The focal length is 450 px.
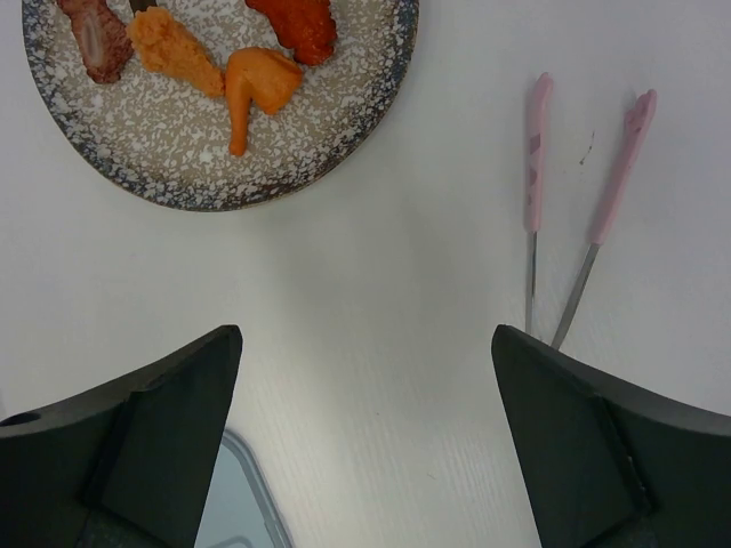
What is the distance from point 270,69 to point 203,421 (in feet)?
0.784

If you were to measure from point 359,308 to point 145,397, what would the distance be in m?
0.219

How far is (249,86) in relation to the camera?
287 millimetres

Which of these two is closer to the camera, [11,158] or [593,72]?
[593,72]

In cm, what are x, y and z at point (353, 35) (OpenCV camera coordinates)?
(-1.1, -16.3, 29.7)

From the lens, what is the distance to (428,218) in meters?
0.300

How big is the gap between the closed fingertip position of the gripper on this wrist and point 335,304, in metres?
0.159

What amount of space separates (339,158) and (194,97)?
4.59 inches

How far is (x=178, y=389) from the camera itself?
10.3 cm

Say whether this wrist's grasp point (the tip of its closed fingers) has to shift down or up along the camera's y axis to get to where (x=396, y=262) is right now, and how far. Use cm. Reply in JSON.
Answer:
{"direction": "up", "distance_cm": 3.1}

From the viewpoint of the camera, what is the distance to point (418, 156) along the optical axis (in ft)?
0.987

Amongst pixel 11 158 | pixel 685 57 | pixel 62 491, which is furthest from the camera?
pixel 11 158

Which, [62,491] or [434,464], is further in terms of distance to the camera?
[434,464]

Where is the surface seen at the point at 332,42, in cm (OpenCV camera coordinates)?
(-2.5, -15.8, 29.8)

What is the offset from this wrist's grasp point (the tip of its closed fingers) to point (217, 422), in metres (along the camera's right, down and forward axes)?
(-0.043, 0.023, -0.019)

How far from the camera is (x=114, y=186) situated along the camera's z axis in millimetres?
322

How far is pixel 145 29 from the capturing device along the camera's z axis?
0.273 meters

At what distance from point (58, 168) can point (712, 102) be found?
451mm

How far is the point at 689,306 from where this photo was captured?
0.284 meters

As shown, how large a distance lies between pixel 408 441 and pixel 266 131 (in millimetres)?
231

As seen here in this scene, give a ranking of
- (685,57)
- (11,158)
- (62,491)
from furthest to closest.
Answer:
1. (11,158)
2. (685,57)
3. (62,491)

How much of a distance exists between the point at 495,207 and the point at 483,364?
0.105m

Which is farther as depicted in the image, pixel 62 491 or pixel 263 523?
pixel 263 523

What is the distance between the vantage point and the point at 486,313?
0.297 m

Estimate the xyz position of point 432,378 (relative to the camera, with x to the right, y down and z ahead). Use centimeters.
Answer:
(4.2, 6.7, 30.1)

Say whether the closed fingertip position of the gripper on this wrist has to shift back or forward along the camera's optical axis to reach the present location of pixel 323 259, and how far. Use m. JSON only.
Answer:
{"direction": "forward", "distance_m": 0.158}

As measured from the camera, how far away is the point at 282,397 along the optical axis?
31.1 cm
